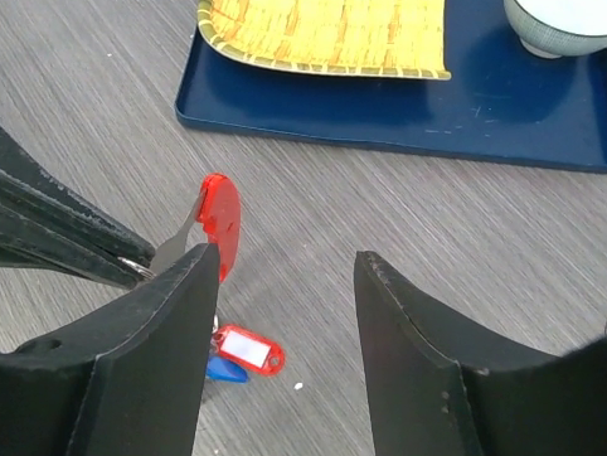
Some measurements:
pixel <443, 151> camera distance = 381mm
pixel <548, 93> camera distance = 418mm
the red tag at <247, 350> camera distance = 310mm
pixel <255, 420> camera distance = 312mm
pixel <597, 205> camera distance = 381mm
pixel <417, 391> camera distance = 79mm
